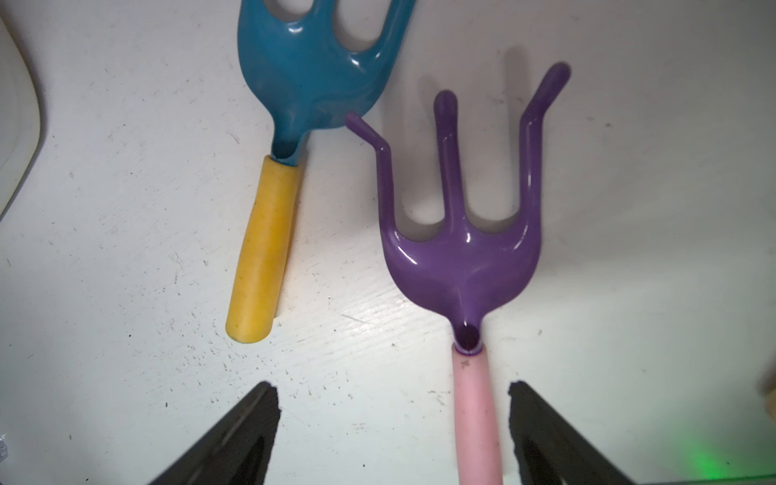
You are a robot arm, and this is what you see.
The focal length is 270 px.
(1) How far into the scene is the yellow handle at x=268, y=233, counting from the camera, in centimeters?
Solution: Close to 13.5 centimeters.
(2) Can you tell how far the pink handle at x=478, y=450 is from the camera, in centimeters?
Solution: 14.4 centimeters.
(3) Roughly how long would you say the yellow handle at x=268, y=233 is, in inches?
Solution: close to 3.8 inches
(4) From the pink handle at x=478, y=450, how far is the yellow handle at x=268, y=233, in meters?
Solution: roughly 0.151 meters
